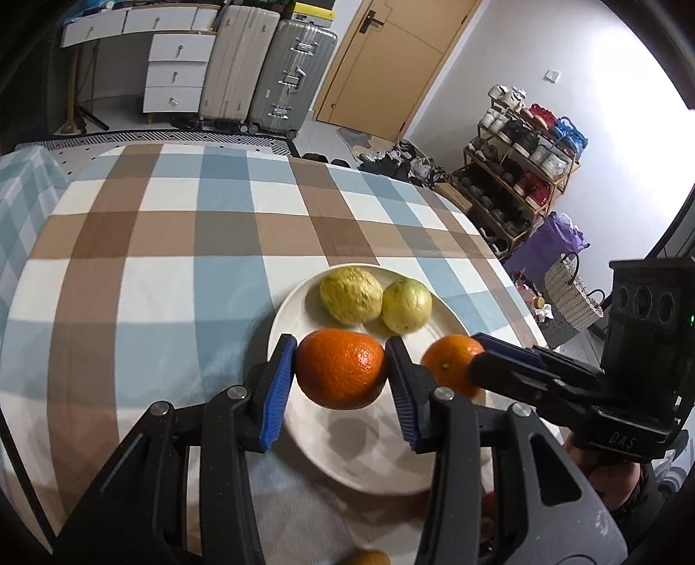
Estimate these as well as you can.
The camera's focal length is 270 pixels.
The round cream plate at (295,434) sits 13.1 cm from the camera.
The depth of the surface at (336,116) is 198.3 cm.
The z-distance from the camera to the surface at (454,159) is 193.1 cm.
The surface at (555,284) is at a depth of 86.2 cm.
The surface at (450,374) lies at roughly 13.2 cm from the camera.
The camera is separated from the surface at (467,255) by 41.2 cm.
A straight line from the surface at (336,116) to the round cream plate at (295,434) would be 232.5 cm long.
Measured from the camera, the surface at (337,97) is 182.5 cm away.
